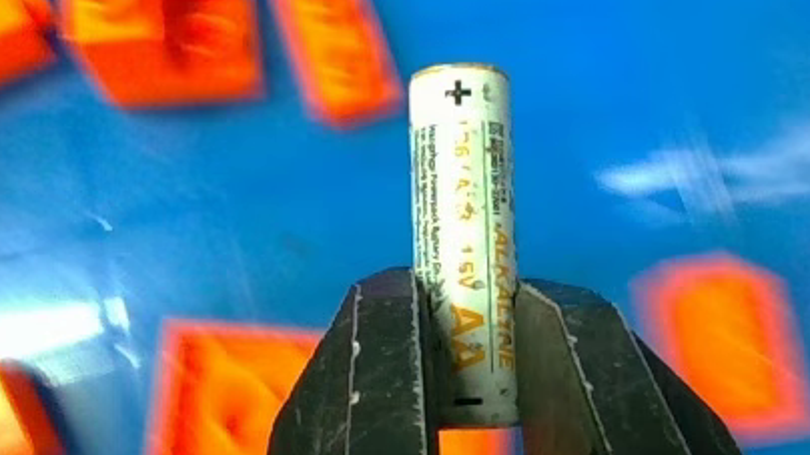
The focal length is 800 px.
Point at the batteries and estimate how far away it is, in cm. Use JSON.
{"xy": [464, 233], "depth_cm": 10.6}
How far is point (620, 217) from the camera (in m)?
0.185
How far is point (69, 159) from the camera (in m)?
0.176
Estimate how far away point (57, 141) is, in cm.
17.6
